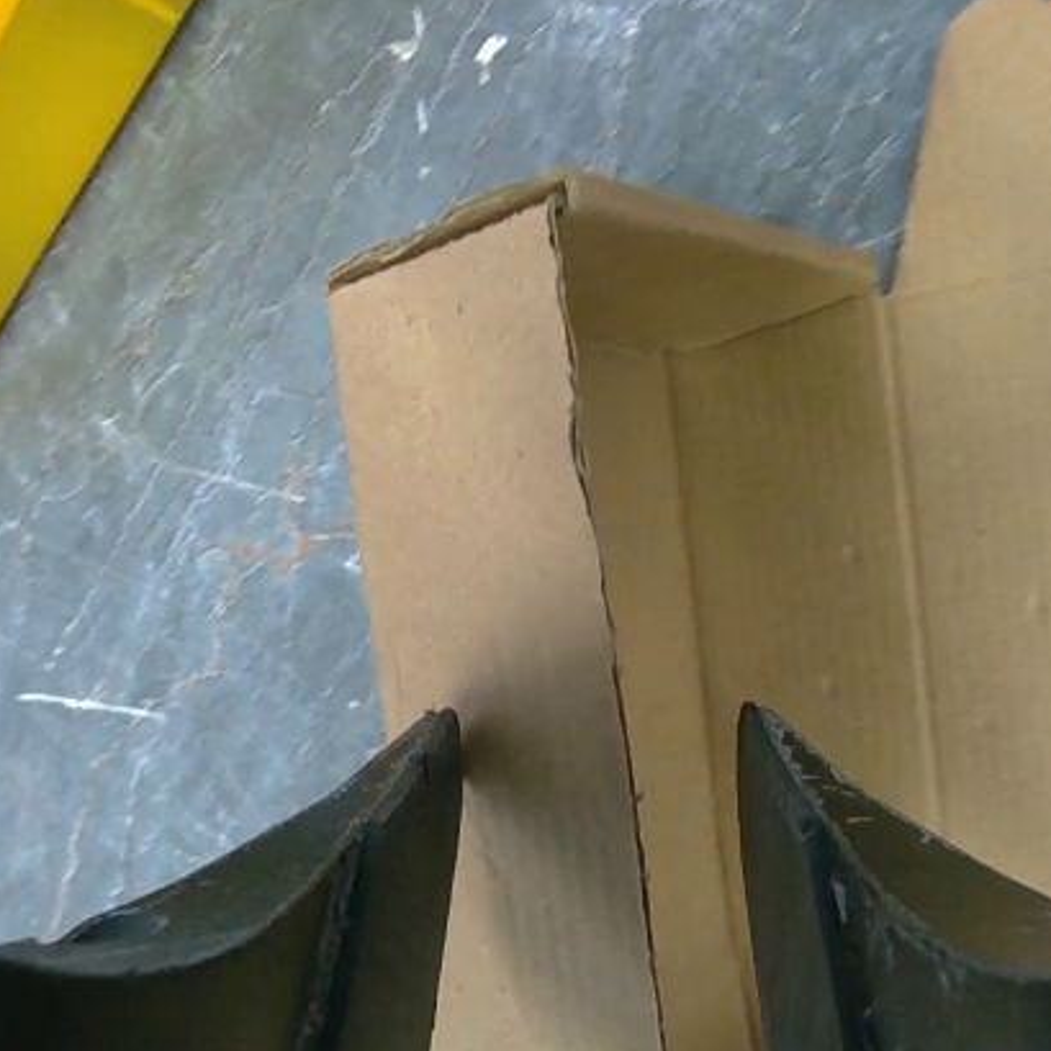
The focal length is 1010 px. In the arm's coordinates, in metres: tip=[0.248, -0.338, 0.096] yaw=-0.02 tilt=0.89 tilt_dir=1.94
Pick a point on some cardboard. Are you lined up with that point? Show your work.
Cardboard: pixel (1044, 522)
Going straight down, the gripper lands at: (596, 740)
Offset right in the image ≈ 0.058 m
Offset up in the image ≈ 0.033 m
Image right, in the arm's axes = (cos(yaw), sin(yaw)) = (cos(-0.02), sin(-0.02)) = (1.000, -0.020)
Image up, in the arm's axes = (-sin(yaw), cos(yaw)) = (0.020, 1.000)
Move = offset right × image right + offset up × image up = 0.058 × (1.000, -0.020) + 0.033 × (0.020, 1.000) = (0.059, 0.032) m
Target = tip + move = (0.248, -0.338) + (0.059, 0.032) = (0.307, -0.306) m
Length of the move = √(0.059² + 0.032²) = 0.067 m
Lined up (within 0.02 m)? 0.067 ≥ 0.02, so no
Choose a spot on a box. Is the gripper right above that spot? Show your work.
Box: pixel (11, 91)
Going straight down, the gripper lands at: (596, 740)
Offset right in the image ≈ -0.183 m
Offset up in the image ≈ 0.145 m
Image right, in the arm's axes = (cos(yaw), sin(yaw)) = (cos(-0.02), sin(-0.02)) = (1.000, -0.020)
Image up, in the arm's axes = (-sin(yaw), cos(yaw)) = (0.020, 1.000)
Move = offset right × image right + offset up × image up = -0.183 × (1.000, -0.020) + 0.145 × (0.020, 1.000) = (-0.180, 0.149) m
Target = tip + move = (0.248, -0.338) + (-0.180, 0.149) = (0.068, -0.189) m
Length of the move = √((-0.180)² + 0.149²) = 0.234 m
Lined up (within 0.02 m)? 0.234 ≥ 0.02, so no
